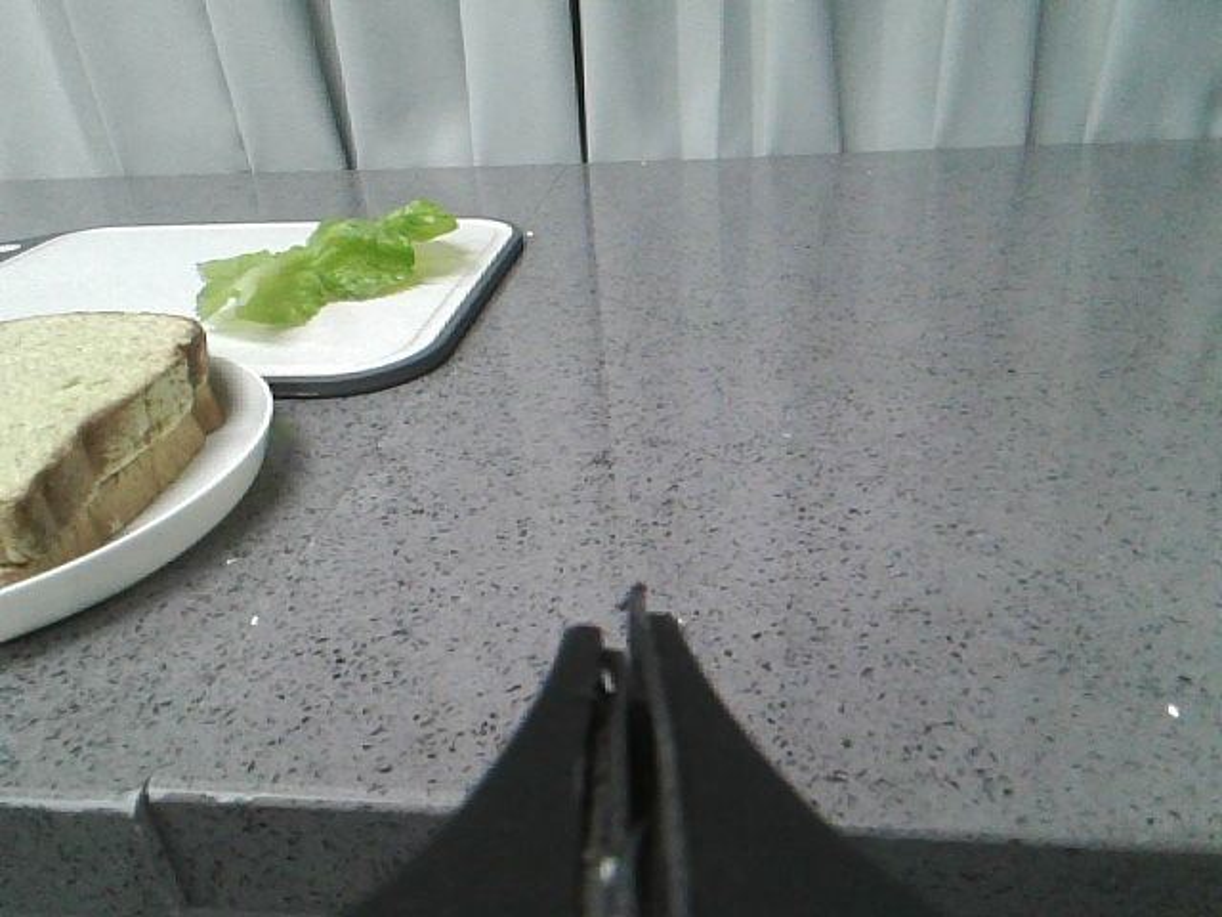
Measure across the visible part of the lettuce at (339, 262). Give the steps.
Actual size ≈ 13.8 cm
Opposite edges: (197, 311), (457, 223)
Size in pixels = √((457 - 197)² + (311 - 223)²) = 274 px
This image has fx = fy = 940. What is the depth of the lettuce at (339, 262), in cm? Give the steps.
Distance = focal length · actual size / size in pixels = 940 · 13.8 / 274 = 47.3 cm
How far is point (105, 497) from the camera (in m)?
0.289
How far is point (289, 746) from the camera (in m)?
0.217
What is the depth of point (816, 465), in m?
0.312
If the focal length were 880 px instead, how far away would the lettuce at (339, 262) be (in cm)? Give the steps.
Distance = focal length · actual size / size in pixels = 880 · 13.8 / 274 = 44.3 cm
